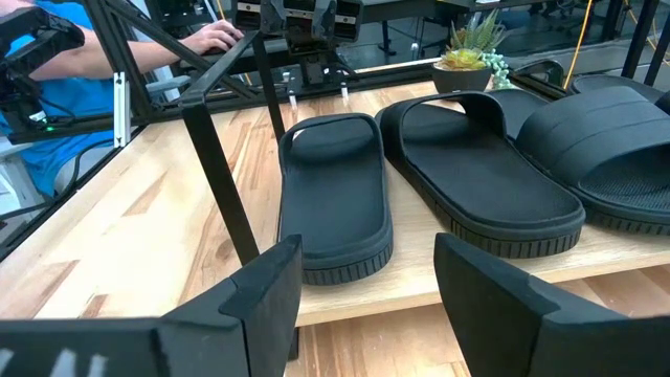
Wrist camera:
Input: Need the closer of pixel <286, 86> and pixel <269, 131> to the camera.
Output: Pixel <269, 131>.
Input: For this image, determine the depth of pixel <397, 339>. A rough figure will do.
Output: 9 inches.
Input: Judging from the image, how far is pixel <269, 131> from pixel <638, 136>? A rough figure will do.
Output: 19 inches.
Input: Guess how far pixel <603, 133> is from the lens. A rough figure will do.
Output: 9 inches.
